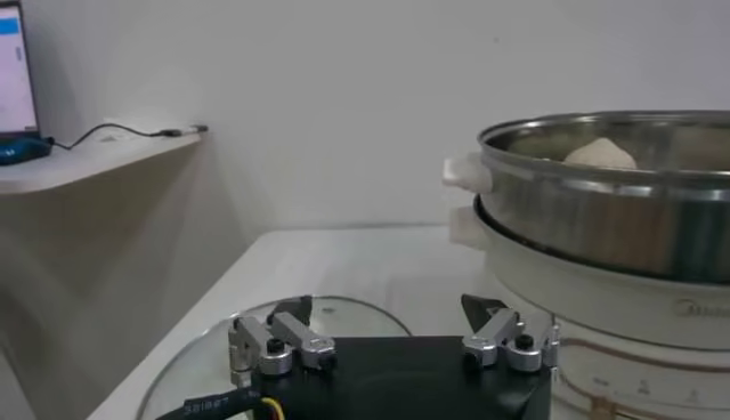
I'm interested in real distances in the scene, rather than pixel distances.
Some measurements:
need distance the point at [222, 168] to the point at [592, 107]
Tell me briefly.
0.685 m or so.
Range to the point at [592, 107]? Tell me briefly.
It's about 0.618 m away.
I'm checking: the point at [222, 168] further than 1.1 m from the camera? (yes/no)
No.
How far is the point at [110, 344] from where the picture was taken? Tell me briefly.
0.959 m.
